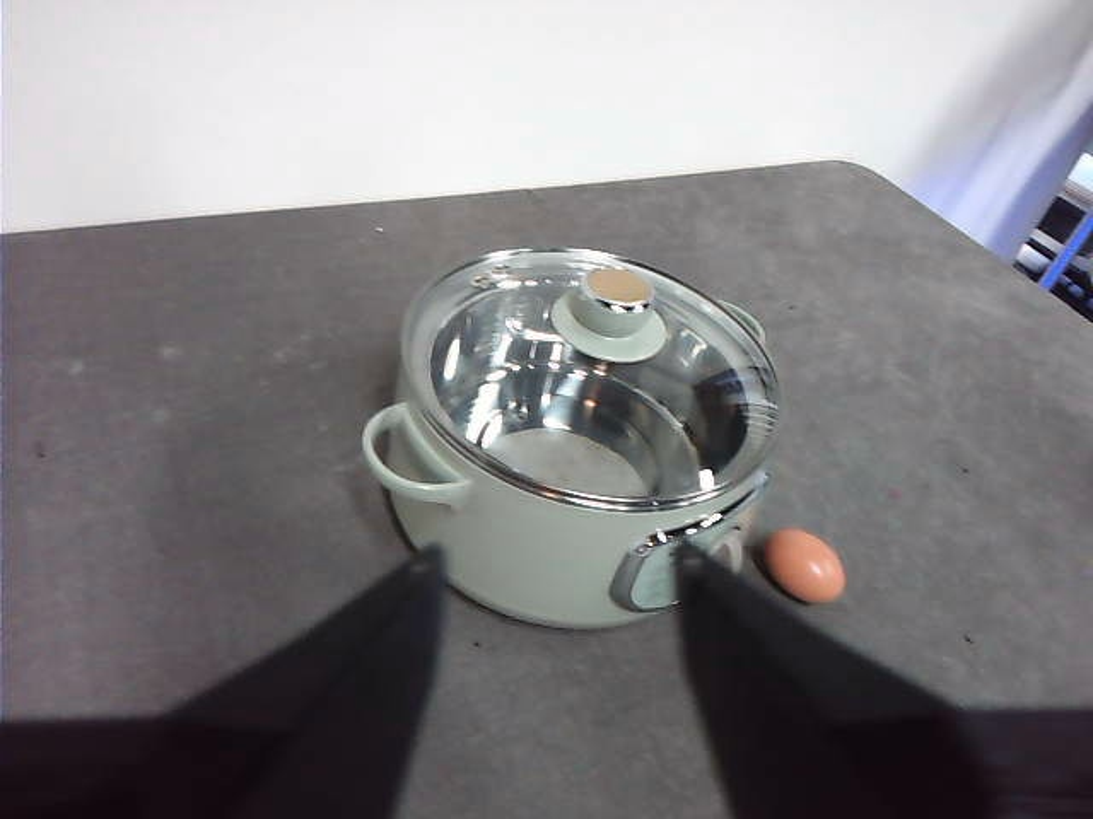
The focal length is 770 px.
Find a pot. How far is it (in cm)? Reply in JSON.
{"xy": [583, 417], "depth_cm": 59.7}
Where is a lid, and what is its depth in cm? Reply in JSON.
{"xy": [605, 388], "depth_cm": 58.4}
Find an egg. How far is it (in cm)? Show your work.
Location: (803, 563)
Endpoints: (765, 565), (842, 565)
Apparent span = 842 - 765 = 77 px
Real span: about 5.0 cm
Depth = focal length * real span / apparent span = 770 * 5.0 / 77 = 50.0 cm
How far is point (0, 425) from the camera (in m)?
0.532
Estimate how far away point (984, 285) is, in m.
0.937
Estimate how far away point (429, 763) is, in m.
0.422
